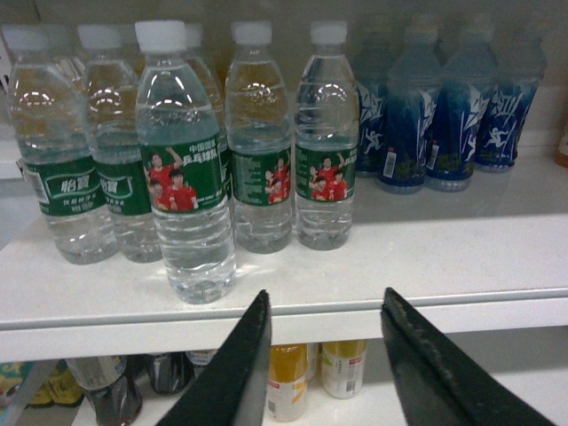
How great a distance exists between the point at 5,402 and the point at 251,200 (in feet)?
1.444

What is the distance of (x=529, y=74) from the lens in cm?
49.4

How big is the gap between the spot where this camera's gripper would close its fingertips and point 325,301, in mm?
228

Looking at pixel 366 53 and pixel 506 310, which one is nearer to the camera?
pixel 506 310

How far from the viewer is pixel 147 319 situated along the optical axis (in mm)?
311

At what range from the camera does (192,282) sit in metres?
0.306

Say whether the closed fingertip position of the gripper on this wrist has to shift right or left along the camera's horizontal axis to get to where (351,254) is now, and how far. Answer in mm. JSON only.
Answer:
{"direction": "right", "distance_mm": 56}

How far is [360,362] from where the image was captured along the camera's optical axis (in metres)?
0.507

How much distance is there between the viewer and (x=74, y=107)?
0.311 m

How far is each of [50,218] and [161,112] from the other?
7.53 inches

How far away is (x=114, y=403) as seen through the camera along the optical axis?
0.480 meters

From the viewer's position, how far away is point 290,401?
0.483 metres

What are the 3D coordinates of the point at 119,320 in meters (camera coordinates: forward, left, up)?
(0.309, 0.153, -0.089)

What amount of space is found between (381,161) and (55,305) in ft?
1.411

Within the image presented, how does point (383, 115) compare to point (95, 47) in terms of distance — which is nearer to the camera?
point (95, 47)

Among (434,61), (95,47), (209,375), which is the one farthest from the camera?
(434,61)

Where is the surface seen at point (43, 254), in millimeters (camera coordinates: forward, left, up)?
(387, 276, -38)

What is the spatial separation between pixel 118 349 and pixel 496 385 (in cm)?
31.9

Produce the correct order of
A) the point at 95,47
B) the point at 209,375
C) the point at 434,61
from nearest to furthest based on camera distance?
1. the point at 209,375
2. the point at 95,47
3. the point at 434,61

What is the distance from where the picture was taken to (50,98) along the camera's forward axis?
30.1cm

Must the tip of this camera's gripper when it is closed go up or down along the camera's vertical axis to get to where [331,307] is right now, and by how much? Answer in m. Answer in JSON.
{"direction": "down", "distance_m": 0.057}

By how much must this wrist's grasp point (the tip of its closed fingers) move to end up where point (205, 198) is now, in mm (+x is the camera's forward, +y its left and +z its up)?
(166, 75, 40)

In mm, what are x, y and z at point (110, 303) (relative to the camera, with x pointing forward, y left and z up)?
(322, 167, -77)

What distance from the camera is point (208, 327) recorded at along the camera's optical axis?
0.309 metres

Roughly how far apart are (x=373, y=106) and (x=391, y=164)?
3.42 inches

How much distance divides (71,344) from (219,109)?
0.804 feet

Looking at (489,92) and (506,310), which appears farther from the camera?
(489,92)
